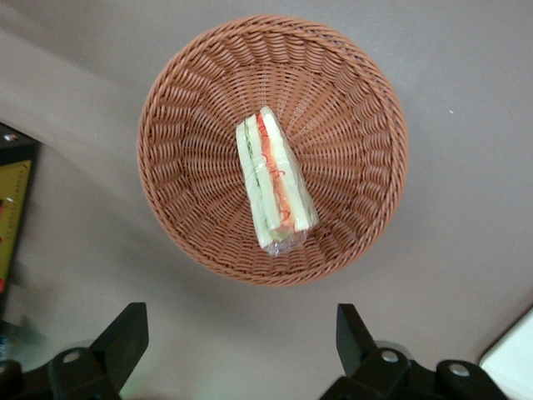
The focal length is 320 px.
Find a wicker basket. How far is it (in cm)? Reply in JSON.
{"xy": [184, 109], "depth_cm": 37.4}
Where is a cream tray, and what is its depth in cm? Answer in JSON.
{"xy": [515, 361], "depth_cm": 44.7}
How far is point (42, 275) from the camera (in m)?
0.493
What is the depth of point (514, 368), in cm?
45.0
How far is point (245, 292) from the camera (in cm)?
46.3
